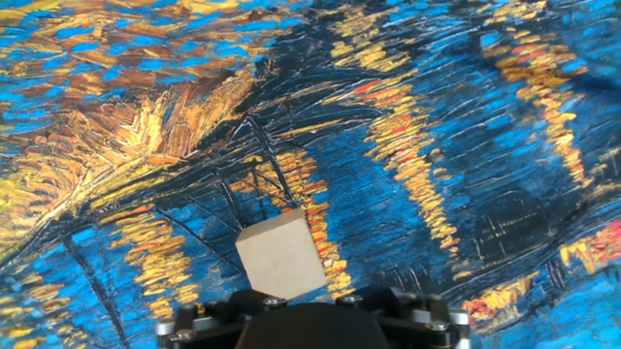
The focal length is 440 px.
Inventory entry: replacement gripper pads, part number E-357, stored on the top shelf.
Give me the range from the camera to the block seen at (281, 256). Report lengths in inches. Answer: 13.9 in.
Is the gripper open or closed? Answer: It looks open.
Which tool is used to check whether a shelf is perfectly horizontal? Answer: A spirit level.
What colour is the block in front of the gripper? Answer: The block is a light beige-grey.
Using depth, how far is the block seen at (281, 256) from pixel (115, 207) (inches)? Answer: 6.6 in.
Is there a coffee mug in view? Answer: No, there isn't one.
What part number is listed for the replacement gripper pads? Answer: The part number listed is E-357.
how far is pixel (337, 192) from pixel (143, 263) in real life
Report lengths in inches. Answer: 7.6 in.
